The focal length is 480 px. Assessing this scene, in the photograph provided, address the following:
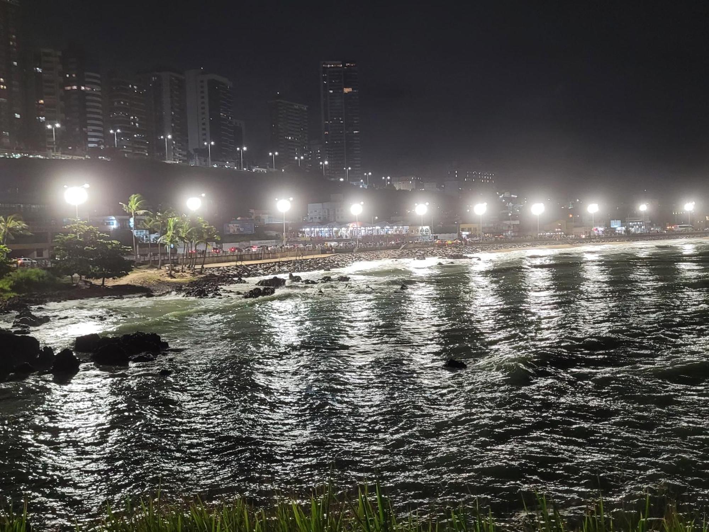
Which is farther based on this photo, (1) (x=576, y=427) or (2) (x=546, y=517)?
(1) (x=576, y=427)

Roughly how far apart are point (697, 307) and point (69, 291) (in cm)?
4186

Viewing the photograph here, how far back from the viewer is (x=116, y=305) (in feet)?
108

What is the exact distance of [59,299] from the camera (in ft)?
115

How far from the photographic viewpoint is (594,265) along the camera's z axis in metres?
55.2

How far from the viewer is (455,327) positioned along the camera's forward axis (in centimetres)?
2314

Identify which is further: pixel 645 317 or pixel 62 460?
pixel 645 317

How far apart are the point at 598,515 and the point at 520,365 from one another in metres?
8.12

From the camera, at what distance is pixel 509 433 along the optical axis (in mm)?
10625

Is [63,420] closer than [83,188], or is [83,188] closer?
[63,420]

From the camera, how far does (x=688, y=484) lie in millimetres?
8188

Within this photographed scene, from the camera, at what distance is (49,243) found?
56500mm

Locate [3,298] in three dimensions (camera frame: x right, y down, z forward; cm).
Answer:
(-2398, 222, 3266)

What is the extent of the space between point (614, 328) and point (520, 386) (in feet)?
33.7

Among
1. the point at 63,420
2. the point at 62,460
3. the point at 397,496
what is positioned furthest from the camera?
the point at 63,420

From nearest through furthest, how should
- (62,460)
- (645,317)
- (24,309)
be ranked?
(62,460) → (645,317) → (24,309)

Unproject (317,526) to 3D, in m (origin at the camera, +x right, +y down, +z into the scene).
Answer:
(-0.30, 2.05, 3.77)

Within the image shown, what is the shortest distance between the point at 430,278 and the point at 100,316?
2899 centimetres

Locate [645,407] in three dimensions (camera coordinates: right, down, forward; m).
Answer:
(7.16, 3.48, 11.75)

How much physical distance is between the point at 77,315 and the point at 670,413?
30.1 metres

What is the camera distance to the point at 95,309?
31.1 meters

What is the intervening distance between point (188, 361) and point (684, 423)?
15434 millimetres

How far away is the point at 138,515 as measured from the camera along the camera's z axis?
265 inches
